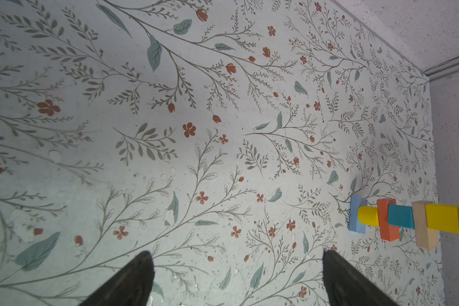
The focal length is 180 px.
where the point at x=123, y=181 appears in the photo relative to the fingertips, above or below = above
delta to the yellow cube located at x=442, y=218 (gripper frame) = 10.5 in to the right, 3.3 in down, 4.5 in forward
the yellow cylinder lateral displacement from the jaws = 8.9 in to the right
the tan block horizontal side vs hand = right
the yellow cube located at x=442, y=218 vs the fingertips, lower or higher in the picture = higher
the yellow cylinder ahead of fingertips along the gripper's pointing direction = 6.9 in
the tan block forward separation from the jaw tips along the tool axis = 4.4 in
